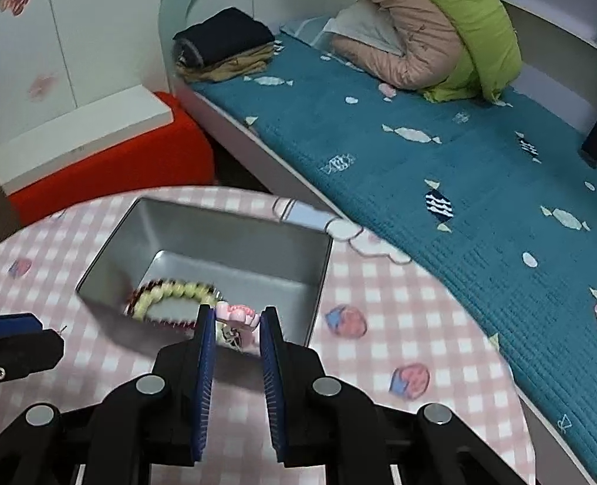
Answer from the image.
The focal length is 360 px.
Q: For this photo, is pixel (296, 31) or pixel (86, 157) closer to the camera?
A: Pixel (86, 157).
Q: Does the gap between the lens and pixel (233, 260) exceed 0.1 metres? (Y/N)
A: Y.
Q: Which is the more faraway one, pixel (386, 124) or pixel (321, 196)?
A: Pixel (386, 124).
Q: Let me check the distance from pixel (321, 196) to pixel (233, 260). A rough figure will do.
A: 0.55 metres.
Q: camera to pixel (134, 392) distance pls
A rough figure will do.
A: 0.07 metres.
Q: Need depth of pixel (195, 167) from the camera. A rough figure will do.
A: 1.20 metres.
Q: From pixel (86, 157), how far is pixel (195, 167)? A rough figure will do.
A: 0.38 metres.
